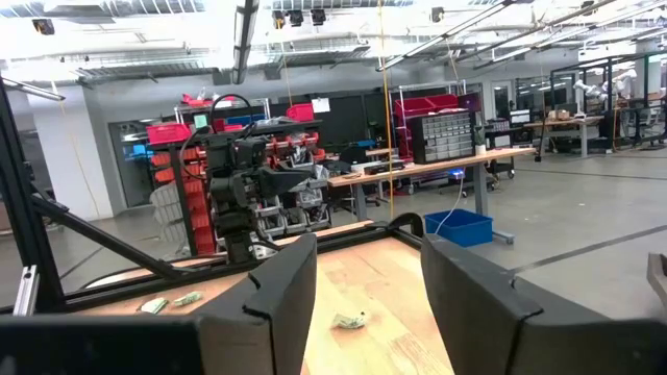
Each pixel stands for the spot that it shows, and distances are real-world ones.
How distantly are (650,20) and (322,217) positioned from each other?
6423mm

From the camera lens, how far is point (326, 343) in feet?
1.460

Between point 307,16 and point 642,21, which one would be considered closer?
point 307,16

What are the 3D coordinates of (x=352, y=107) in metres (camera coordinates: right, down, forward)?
(0.220, -1.088, 4.491)

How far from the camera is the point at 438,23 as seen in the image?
16.480 feet

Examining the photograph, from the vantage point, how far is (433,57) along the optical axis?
5.422 meters

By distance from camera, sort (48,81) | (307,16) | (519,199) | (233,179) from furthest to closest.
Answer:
(48,81) > (307,16) > (519,199) > (233,179)

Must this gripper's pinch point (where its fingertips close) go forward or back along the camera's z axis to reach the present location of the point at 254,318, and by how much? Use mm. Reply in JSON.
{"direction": "back", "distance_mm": 52}

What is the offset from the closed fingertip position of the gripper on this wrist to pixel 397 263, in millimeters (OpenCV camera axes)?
(112, 128, 563)

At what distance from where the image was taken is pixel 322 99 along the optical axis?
4.419m

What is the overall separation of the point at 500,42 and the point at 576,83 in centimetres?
138.0

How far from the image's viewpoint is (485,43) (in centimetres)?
531.5

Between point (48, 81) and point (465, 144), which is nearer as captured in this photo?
point (465, 144)

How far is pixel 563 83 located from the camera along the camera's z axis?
5.383 meters

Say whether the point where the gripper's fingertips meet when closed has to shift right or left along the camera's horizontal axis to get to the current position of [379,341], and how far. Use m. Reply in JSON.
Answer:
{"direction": "right", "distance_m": 0.046}

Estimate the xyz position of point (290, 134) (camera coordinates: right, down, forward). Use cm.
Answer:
(-30.9, -36.7, 226.6)

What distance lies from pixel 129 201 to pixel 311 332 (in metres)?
5.841

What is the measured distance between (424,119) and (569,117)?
407.9 cm

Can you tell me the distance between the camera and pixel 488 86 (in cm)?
535.5

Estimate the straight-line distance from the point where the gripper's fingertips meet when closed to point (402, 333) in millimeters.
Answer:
384

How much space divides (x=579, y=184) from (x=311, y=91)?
3935mm

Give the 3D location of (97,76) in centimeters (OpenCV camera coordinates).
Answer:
(-355.0, -168.0, 495.7)

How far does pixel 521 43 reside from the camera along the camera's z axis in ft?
17.541

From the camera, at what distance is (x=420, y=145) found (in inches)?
104.96

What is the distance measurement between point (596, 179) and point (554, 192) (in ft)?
2.697

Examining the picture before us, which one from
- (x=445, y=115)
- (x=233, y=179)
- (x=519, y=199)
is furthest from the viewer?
(x=519, y=199)

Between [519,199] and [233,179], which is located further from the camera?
[519,199]
